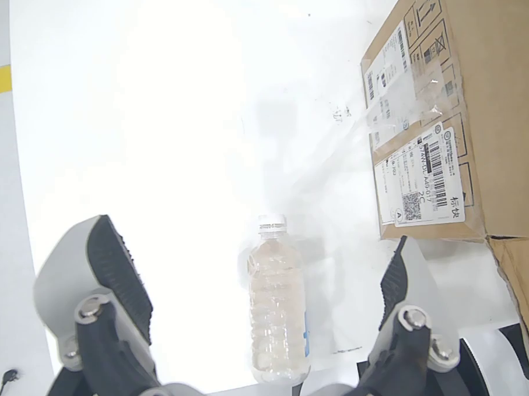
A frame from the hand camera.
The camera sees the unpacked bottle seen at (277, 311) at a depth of 28 cm.
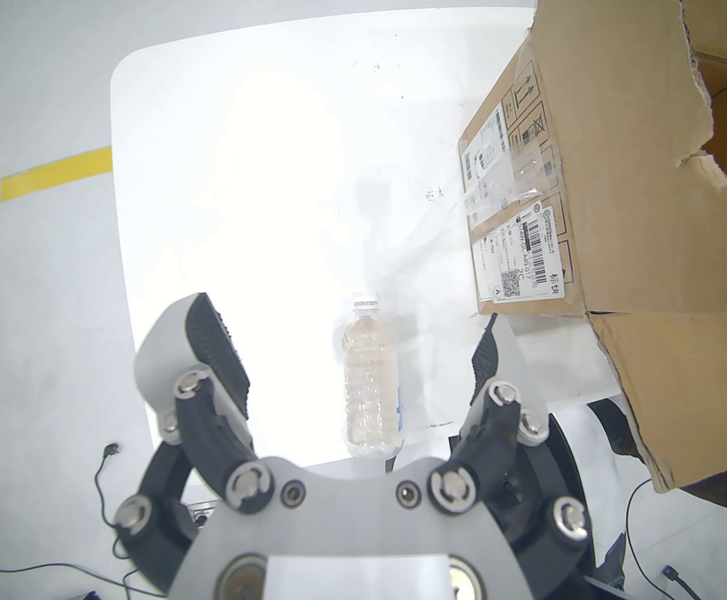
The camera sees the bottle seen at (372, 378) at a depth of 28 cm.
